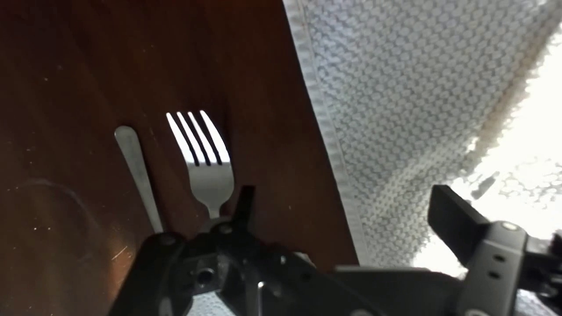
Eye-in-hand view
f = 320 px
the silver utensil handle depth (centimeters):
19
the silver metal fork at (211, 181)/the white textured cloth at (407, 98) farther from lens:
silver metal fork
